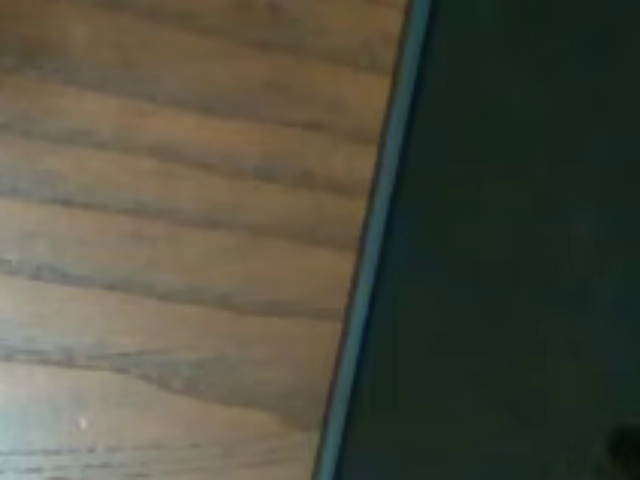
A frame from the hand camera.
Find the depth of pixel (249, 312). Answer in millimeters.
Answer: 177 mm
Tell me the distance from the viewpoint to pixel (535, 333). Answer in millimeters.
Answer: 141 mm
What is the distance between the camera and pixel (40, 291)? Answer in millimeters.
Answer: 160 mm
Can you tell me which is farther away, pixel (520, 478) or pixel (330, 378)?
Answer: pixel (330, 378)
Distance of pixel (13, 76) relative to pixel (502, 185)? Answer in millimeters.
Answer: 75 mm
